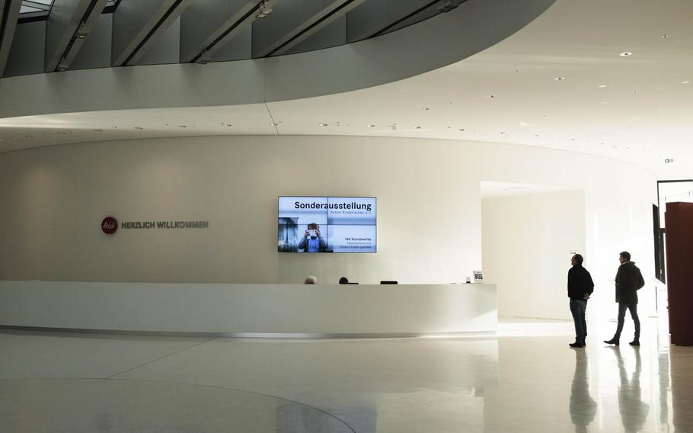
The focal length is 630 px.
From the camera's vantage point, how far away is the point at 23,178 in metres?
15.0

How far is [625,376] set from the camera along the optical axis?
23.5 feet

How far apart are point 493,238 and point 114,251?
9602 millimetres

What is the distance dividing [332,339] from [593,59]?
6.15 meters

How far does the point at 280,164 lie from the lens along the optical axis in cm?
1370

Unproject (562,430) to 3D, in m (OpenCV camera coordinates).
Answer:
(1.62, 1.61, 4.72)

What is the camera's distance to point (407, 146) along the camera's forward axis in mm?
13867

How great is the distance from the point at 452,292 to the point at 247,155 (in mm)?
5343

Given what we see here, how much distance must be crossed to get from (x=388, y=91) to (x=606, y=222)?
8.38m

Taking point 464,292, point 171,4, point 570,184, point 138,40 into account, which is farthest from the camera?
point 570,184

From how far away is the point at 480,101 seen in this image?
1031 centimetres

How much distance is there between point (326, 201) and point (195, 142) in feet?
10.7

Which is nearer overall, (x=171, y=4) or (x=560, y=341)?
(x=171, y=4)

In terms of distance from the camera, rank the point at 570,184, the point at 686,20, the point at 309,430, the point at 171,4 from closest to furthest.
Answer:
the point at 309,430 < the point at 686,20 < the point at 171,4 < the point at 570,184

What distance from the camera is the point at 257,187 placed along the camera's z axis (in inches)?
538

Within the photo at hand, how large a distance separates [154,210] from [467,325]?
7190 mm

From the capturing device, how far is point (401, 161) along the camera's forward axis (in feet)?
45.4

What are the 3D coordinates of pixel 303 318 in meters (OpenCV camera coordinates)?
(-0.77, 1.83, 11.28)

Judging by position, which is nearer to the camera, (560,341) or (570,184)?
(560,341)

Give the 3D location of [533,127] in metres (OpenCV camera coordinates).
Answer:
(3.69, -1.75, 12.39)

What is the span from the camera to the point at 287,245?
13.3 metres

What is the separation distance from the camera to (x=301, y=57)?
10.7 m
